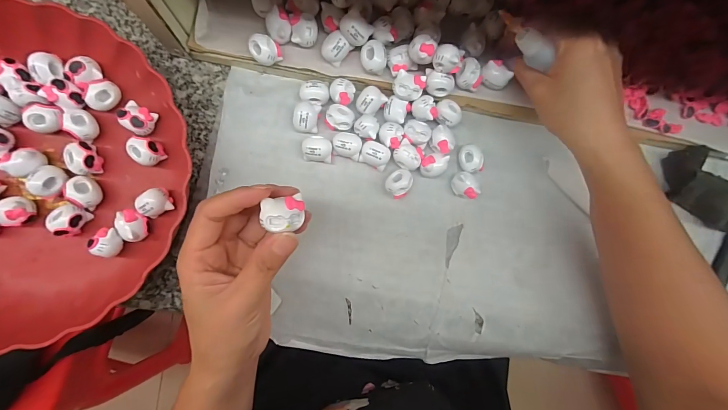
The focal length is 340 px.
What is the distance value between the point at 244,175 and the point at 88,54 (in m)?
0.156

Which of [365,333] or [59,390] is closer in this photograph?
[365,333]

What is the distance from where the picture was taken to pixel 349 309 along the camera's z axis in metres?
0.293

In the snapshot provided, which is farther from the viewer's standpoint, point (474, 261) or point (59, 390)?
point (59, 390)

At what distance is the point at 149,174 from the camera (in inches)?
11.32

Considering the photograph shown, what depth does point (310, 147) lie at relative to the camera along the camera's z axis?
284 mm

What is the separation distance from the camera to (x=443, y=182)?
0.313 m

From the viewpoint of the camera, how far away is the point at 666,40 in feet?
1.041

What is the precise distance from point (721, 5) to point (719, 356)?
0.319m

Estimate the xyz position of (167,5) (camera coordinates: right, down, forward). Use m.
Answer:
(-0.141, -0.144, 0.244)

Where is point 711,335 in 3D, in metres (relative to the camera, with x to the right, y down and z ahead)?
(0.232, 0.087, 0.227)

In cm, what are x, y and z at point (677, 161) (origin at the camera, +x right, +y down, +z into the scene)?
(30.2, -4.2, 32.8)

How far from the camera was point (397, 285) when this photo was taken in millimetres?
298

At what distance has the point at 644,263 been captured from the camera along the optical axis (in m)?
0.246

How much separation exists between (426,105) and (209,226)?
19.4 centimetres

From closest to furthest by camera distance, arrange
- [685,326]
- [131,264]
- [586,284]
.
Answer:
[685,326] → [131,264] → [586,284]

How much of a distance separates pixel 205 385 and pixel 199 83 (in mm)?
241

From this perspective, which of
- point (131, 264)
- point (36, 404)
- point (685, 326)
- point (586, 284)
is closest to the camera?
point (685, 326)

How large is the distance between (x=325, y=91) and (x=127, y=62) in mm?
157

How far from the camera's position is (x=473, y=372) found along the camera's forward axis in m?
0.416

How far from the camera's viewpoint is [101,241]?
25.6cm

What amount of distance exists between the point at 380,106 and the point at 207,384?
0.243 m

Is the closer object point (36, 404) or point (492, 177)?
point (492, 177)
